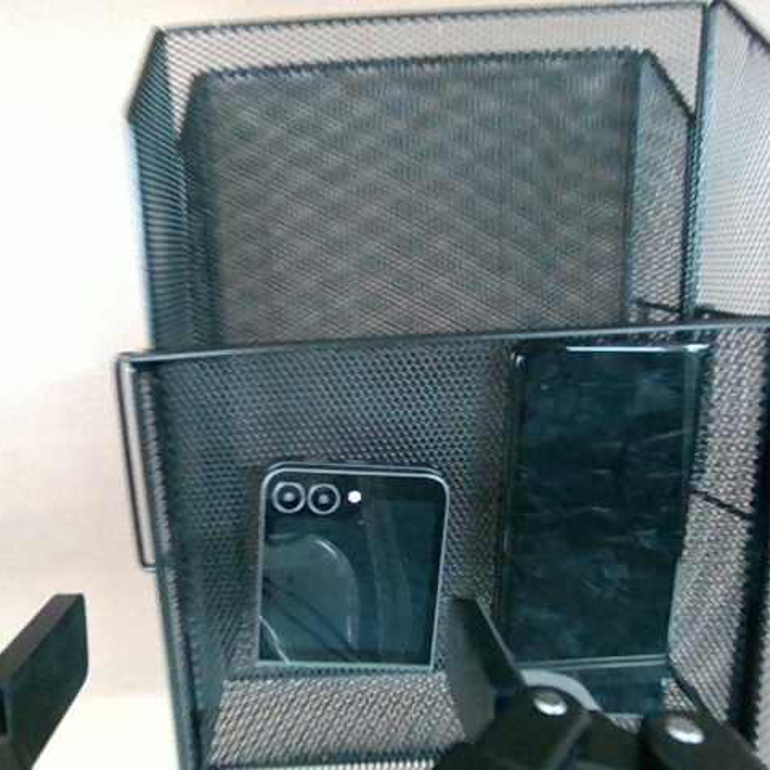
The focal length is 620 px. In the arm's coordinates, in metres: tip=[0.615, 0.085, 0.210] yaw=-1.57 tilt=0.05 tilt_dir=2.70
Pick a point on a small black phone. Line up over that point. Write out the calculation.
Small black phone: pixel (350, 530)
Going straight down, the gripper lands at: (288, 506)
Gap right in the image ≈ 0.025 m
Gap up in the image ≈ -0.010 m
Image right, in the arm's axes = (cos(yaw), sin(yaw)) = (cos(-1.57), sin(-1.57)) = (0.001, -1.000)
Image up, in the arm's axes = (-sin(yaw), cos(yaw)) = (1.000, 0.001)
Move = gap right × image right + gap up × image up = 0.025 × (0.001, -1.000) + (-0.010) × (1.000, 0.001) = (-0.010, -0.025) m
Goal = tip + move = (0.615, 0.085) + (-0.010, -0.025) = (0.605, 0.060) m
Length of the move = √((-0.010)² + (-0.025)²) = 0.027 m
Lined up before moving (within 0.02 m)? 0.027 ≥ 0.02, so no
